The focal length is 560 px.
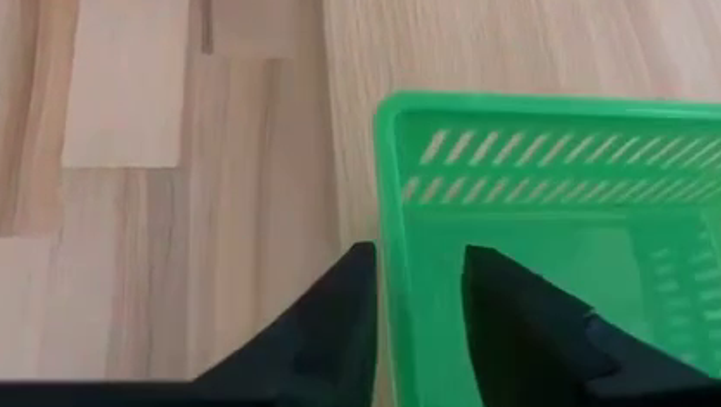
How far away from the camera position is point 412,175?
15.9 centimetres

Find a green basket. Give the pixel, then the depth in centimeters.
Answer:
(637, 258), 19.9 centimeters

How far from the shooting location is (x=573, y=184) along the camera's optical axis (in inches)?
6.99

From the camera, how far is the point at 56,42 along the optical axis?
0.222m

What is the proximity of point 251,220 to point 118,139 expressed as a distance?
6.0cm

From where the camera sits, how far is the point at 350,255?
100 mm

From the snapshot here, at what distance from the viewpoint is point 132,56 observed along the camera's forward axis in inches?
8.92

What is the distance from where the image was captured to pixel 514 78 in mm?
205

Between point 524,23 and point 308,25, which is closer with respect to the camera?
point 524,23

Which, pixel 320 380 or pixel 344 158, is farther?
pixel 344 158

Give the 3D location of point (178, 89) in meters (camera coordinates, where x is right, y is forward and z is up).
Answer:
(-0.074, 0.226, 0.047)

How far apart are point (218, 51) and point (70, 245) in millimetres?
96

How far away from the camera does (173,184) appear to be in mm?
214

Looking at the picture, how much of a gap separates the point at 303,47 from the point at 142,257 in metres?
0.110

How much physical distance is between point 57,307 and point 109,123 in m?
0.070

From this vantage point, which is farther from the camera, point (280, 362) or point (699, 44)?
point (699, 44)

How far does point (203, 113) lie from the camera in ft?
0.740

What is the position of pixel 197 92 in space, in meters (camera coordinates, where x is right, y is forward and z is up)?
(-0.066, 0.228, 0.045)
